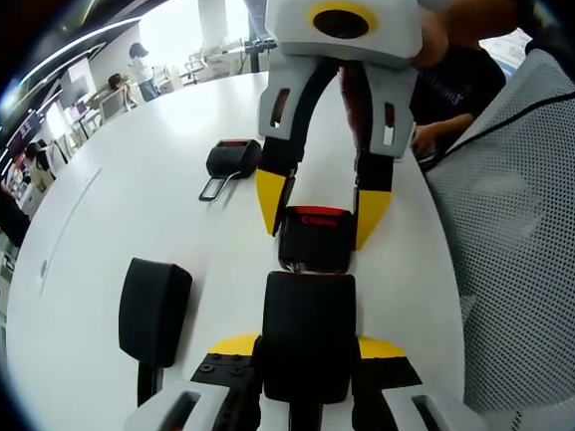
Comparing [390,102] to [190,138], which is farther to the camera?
[190,138]

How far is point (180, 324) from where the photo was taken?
0.126 metres

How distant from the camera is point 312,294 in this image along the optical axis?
10.4 cm

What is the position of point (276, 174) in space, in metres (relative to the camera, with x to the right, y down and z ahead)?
(-0.007, -0.027, 0.136)

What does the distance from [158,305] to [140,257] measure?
86 mm

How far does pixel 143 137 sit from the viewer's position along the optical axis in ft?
1.140

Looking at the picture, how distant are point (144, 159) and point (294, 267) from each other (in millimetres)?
311

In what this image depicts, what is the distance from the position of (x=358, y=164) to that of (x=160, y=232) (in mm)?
189

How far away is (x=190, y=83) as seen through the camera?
122.66 inches

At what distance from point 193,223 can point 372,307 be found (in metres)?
0.171

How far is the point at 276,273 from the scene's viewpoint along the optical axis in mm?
112

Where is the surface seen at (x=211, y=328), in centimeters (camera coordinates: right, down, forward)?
(-5.6, 7.9, 12.8)

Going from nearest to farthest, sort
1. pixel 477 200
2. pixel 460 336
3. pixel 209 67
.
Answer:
pixel 460 336 → pixel 477 200 → pixel 209 67

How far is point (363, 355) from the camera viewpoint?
72 millimetres

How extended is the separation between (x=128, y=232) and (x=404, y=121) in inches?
10.94

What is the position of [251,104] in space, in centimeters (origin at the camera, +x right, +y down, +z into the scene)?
(-7.1, -21.4, 36.0)

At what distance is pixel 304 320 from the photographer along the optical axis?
0.096 m

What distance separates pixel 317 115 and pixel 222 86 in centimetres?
34.8

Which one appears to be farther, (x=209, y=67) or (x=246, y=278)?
(x=209, y=67)

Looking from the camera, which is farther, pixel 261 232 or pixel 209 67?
pixel 209 67

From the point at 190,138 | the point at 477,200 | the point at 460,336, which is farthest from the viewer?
the point at 190,138

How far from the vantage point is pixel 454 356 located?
9.4cm

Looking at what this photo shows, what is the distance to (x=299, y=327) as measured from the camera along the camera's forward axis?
9.4 cm
